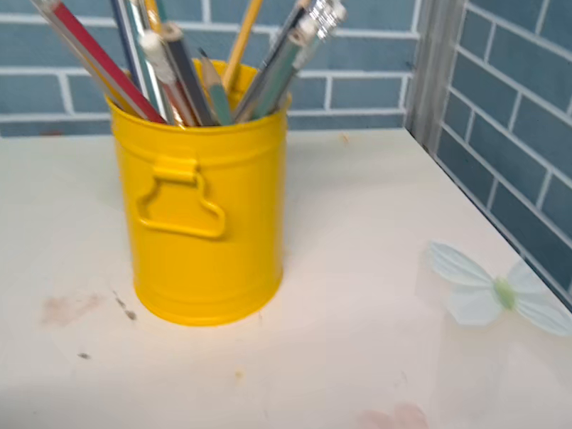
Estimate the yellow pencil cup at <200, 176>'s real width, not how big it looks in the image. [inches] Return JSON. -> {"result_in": 3.3}
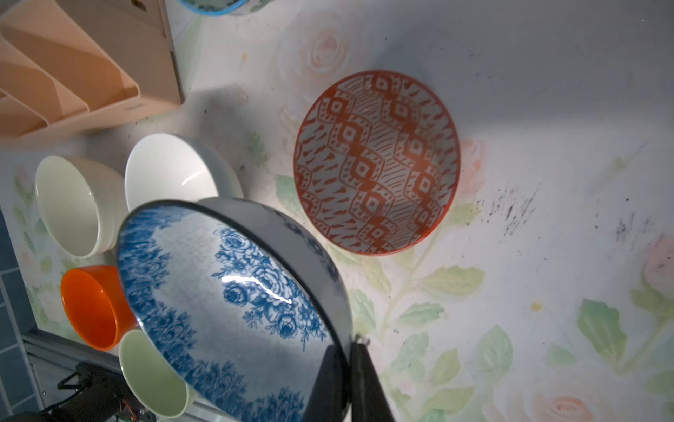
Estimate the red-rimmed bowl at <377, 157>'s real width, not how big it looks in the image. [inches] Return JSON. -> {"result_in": 4.4}
